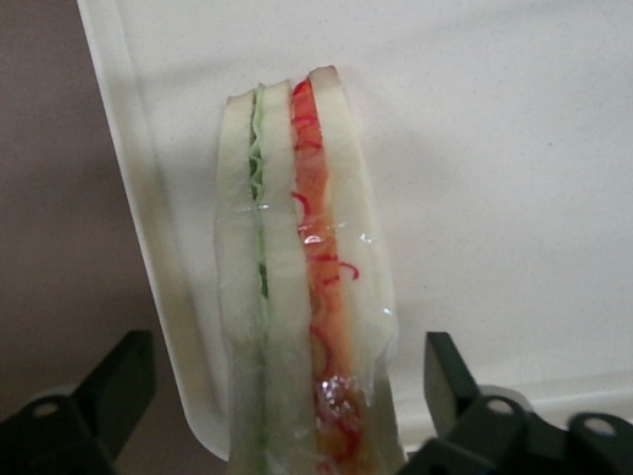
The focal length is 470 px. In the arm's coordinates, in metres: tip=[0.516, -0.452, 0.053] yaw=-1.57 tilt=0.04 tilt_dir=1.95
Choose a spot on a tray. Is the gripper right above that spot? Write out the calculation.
Tray: pixel (518, 38)
Where the gripper would land: (293, 340)
Gap right in the picture ≈ 0.087 m
Gap up in the picture ≈ 0.106 m
Picture right, in the arm's axes = (cos(yaw), sin(yaw)) = (cos(-1.57), sin(-1.57)) = (0.001, -1.000)
Picture up, in the arm's axes = (-sin(yaw), cos(yaw)) = (1.000, 0.001)
Move = gap right * picture right + gap up * picture up = 0.087 * (0.001, -1.000) + 0.106 * (1.000, 0.001) = (0.106, -0.087) m
New position = tip + move = (0.516, -0.452) + (0.106, -0.087) = (0.622, -0.539) m
Length of the move = sqrt(0.106^2 + (-0.087)^2) = 0.137 m
Lined up (within 0.02 m)? 0.137 >= 0.02, so no
